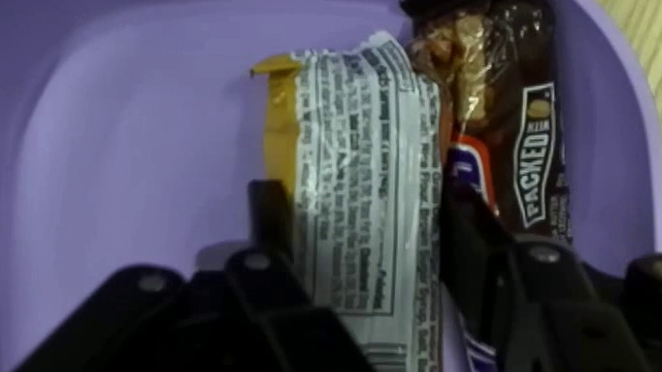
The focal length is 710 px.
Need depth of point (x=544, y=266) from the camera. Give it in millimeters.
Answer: 129 millimeters
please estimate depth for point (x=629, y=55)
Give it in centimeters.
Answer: 18.8 centimeters
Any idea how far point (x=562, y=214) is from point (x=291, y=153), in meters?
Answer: 0.073 meters
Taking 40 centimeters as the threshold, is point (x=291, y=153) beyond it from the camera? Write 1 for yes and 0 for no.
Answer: 0
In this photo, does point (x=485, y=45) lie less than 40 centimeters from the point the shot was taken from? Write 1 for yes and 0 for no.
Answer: 1
